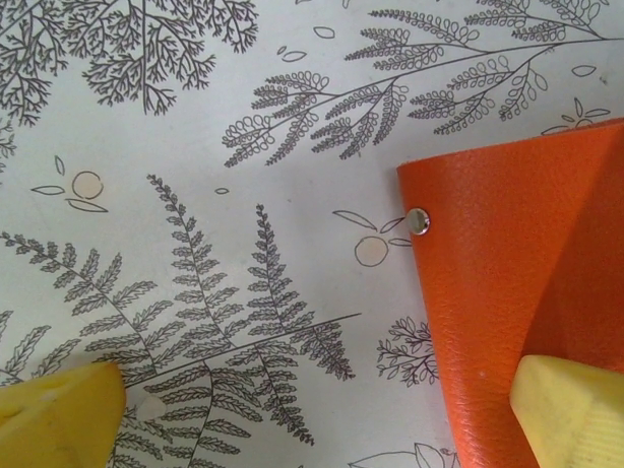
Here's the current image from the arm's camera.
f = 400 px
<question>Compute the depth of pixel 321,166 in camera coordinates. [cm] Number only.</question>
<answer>10.2</answer>
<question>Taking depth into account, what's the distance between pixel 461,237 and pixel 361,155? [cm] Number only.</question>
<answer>3.2</answer>
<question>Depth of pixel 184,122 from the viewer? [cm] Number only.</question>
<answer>10.0</answer>
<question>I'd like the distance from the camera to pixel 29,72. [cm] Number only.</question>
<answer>9.9</answer>
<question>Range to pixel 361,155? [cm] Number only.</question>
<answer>10.2</answer>
